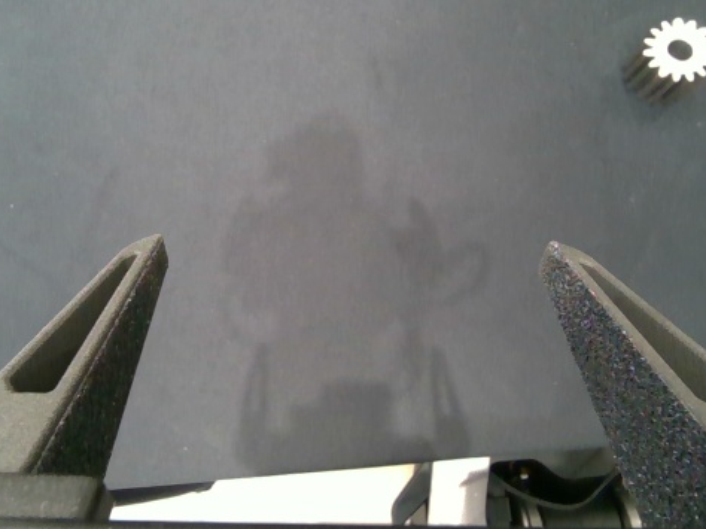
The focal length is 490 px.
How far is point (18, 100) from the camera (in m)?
0.346
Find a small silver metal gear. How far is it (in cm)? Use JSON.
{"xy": [673, 60], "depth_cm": 29.3}
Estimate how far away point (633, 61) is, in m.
0.312
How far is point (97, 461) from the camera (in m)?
0.084
